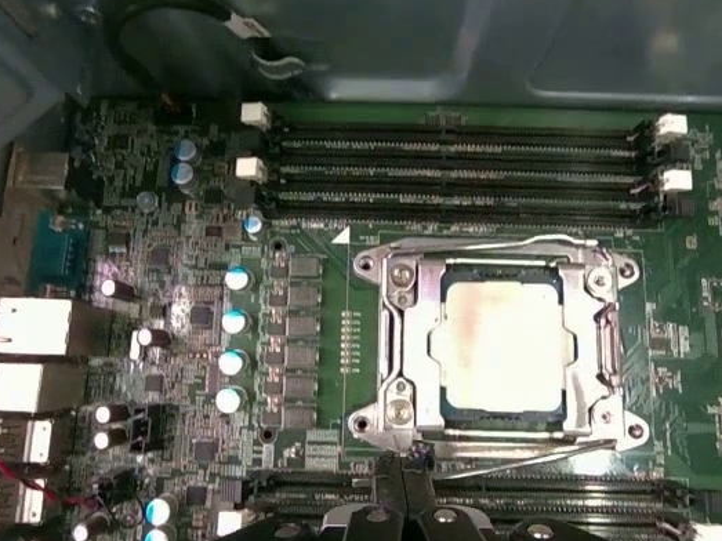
Question: How far is the surface at (468, 445) from me, looking through this camera? Roughly is fine. Tell me briefly.
Answer: Maybe 19 centimeters.

Question: From the camera, how far is the cpu located at (500, 348)? Roughly is fine. Tell me briefly.
Answer: Maybe 19 centimeters.

Question: Checking: how far is the surface at (322, 231) from my camera right now? Roughly is fine. Answer in a sentence.
Answer: The surface at (322, 231) sits about 20 centimeters away.

Question: Where along the depth axis is the surface at (301, 29), counting from the camera? Roughly is fine. Answer in a sentence.
Answer: I'd say 17 centimeters.

Question: If I'm looking through this camera, how far away is the surface at (243, 218)? Roughly is fine. Answer in a sentence.
Answer: Its depth is about 20 centimeters.

Question: What depth would a depth sensor at the camera report for the surface at (526, 192)? Roughly is fine. Tell me briefly.
Answer: About 20 centimeters from the camera.

